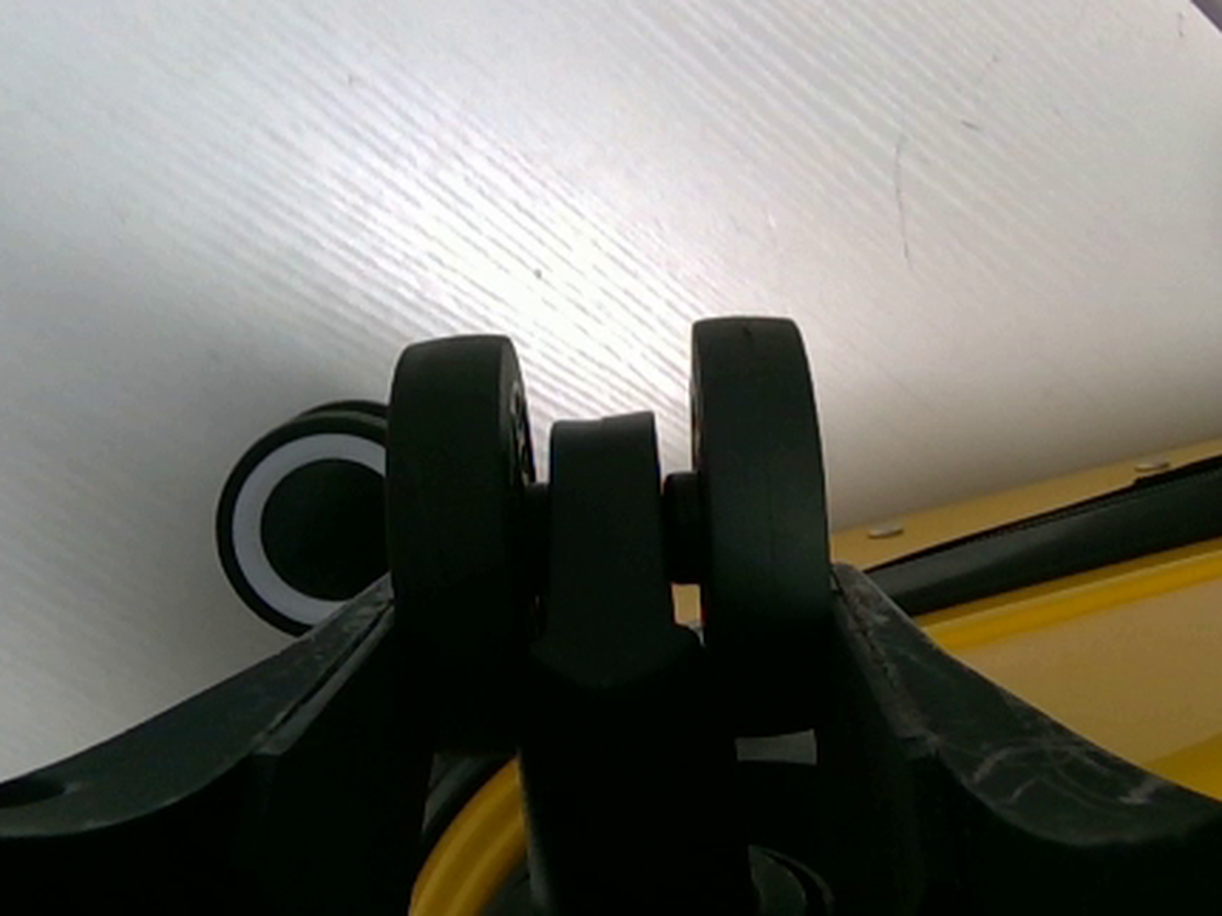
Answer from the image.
The estimated width of the black wheel at pixel column 761, row 480 is 0.014 m.
The camera sees the black wheel at pixel column 761, row 480 at a depth of 0.126 m.
A ruler laid along the black wheel at pixel column 761, row 480 would read about 0.050 m.
